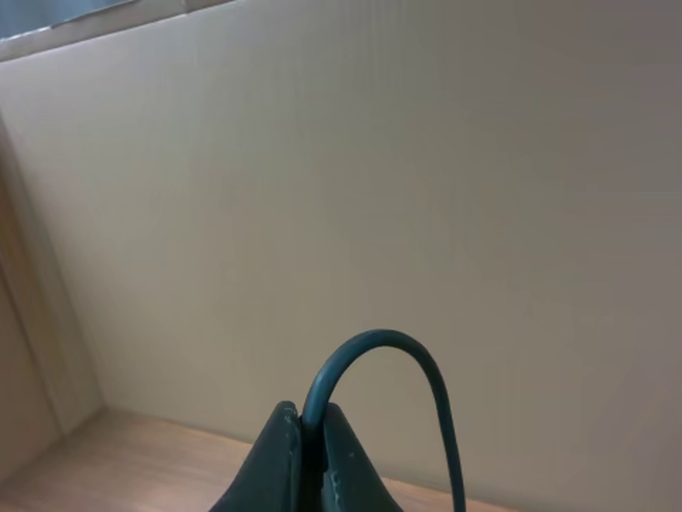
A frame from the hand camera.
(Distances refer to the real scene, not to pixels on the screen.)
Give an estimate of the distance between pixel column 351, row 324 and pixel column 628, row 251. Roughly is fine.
about 37 centimetres
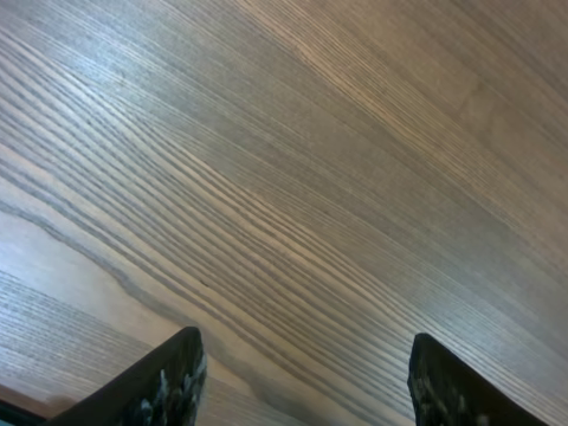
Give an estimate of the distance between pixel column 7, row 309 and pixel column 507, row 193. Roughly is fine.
about 46 centimetres
